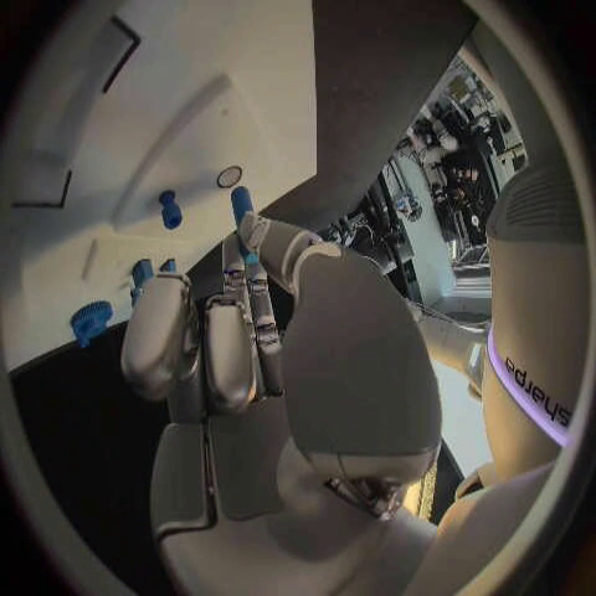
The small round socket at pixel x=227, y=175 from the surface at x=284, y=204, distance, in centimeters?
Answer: About 14 centimetres
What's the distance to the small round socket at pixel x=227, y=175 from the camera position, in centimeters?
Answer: About 12 centimetres
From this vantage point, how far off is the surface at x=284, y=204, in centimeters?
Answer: About 25 centimetres
